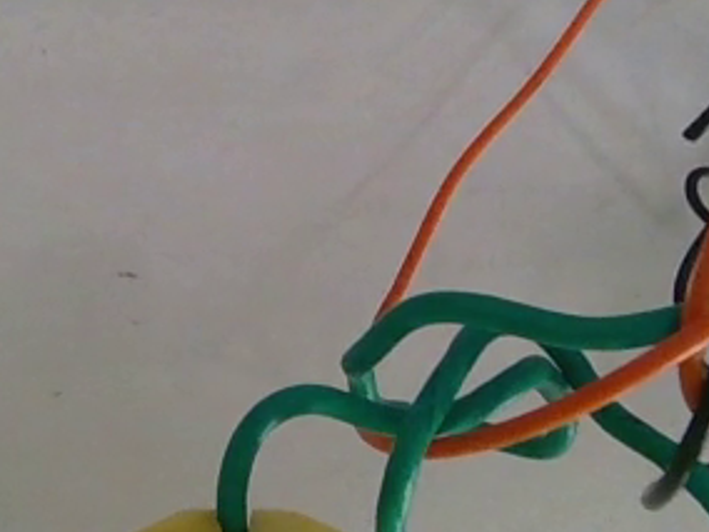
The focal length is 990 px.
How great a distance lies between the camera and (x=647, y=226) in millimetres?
183

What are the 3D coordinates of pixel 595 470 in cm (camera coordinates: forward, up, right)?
(17.8, -3.5, 4.1)

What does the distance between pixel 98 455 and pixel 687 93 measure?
123 millimetres

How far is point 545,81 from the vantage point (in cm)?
17.9

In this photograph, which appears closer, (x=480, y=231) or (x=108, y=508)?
(x=108, y=508)

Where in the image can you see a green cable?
(622,325)

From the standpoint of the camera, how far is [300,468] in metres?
0.16

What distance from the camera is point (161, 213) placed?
0.517 ft

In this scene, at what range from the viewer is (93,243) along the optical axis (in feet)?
0.51

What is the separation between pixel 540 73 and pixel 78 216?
85 mm

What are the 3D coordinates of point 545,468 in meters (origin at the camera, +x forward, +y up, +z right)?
(0.175, -0.034, 0.032)

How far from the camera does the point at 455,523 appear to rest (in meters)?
0.17

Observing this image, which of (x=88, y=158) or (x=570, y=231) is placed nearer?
(x=88, y=158)

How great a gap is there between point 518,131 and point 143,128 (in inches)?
2.59

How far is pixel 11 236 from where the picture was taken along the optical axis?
15.0 centimetres

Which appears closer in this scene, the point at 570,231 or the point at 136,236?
the point at 136,236

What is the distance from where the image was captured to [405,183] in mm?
170

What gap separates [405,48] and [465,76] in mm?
12
